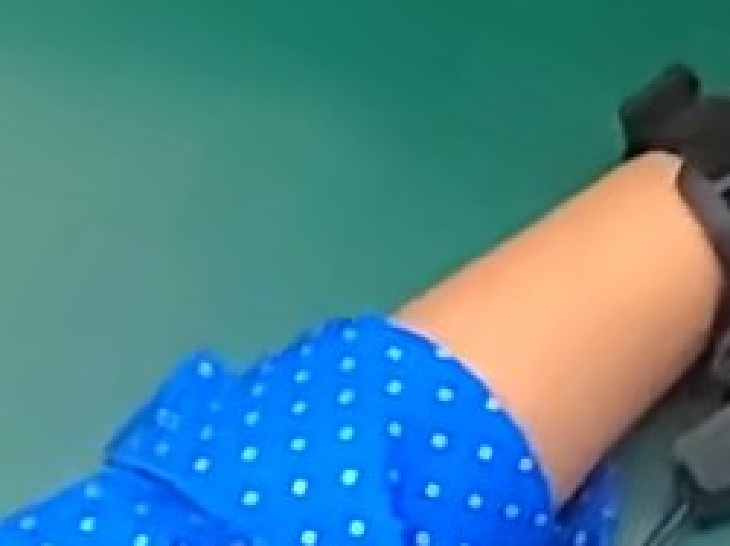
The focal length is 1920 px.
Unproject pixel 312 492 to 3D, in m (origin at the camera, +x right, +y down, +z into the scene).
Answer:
(-0.010, 0.044, 0.394)

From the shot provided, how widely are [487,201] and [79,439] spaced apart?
134 mm

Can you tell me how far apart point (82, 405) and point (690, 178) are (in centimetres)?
21.5

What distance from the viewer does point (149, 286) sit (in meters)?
0.572

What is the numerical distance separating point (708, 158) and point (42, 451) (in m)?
0.225

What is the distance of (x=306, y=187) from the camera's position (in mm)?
580

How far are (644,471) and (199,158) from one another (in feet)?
0.651

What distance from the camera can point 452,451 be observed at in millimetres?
402

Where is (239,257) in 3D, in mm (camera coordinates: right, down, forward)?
(-36, -5, 577)

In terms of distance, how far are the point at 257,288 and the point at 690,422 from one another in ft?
0.583

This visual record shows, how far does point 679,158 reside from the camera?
42.5 centimetres

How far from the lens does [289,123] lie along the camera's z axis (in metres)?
0.581

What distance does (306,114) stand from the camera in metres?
0.581

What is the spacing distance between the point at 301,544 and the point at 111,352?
0.610 ft

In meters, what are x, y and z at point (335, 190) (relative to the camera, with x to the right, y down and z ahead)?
(-0.008, -0.025, 0.580)

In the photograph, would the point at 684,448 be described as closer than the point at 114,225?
Yes

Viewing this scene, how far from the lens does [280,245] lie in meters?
0.578

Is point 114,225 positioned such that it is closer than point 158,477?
No

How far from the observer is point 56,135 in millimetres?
574

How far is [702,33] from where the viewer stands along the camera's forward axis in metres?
0.561

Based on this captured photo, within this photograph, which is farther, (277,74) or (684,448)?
(277,74)
